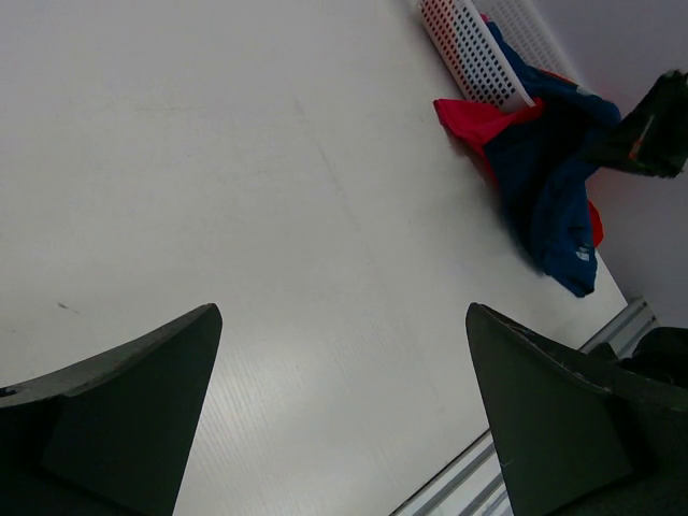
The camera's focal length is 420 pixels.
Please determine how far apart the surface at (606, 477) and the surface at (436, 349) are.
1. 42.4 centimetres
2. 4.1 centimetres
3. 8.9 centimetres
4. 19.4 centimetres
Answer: 1.
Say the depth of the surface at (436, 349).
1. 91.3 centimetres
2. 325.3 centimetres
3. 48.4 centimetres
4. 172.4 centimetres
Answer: 3.
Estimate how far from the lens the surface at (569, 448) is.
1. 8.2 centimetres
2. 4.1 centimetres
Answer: 1.
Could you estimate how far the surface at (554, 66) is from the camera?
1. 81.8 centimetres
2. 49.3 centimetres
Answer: 1.
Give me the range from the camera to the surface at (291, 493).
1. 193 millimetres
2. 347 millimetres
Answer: 2.
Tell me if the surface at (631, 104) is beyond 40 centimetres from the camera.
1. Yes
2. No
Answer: 1.
